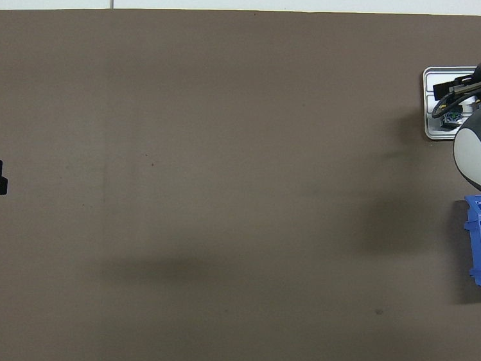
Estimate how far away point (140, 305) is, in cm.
83.8
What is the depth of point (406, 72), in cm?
88.2
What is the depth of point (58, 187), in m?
0.85
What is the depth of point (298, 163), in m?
0.86
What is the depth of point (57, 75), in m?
0.88
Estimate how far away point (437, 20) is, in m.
0.89
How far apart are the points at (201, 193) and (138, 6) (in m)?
0.40
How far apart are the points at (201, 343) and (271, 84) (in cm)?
52.3
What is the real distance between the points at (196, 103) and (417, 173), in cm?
45.8
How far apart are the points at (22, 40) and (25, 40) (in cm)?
0.6
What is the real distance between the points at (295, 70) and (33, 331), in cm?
70.7
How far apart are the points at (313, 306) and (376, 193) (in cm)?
25.0
